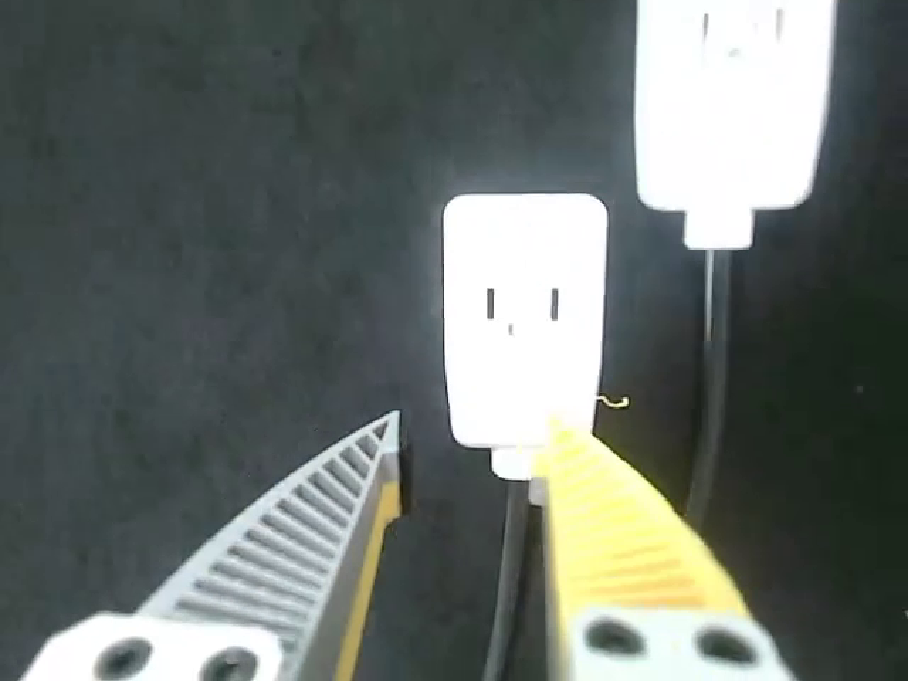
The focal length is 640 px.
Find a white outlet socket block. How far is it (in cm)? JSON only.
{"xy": [525, 254], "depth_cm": 11.8}
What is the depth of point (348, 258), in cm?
14.3
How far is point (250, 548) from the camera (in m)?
0.092
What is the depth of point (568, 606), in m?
0.081
